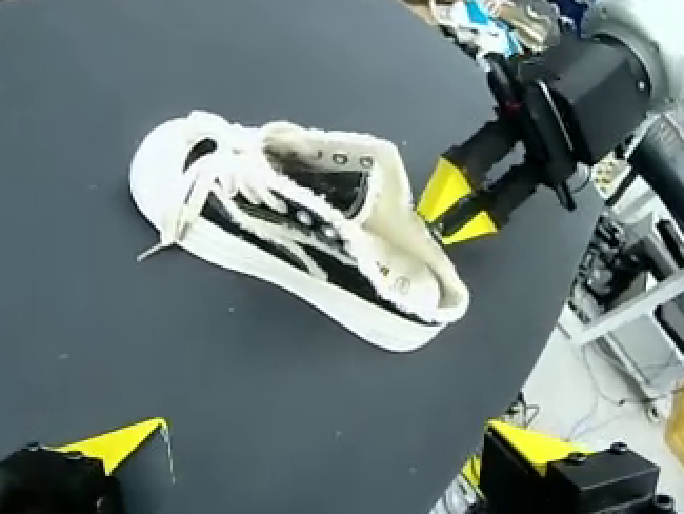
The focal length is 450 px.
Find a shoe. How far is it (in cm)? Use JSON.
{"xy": [293, 230], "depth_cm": 26.8}
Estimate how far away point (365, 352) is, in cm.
32.0
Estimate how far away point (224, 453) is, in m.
0.250
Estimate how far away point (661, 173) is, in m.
0.953
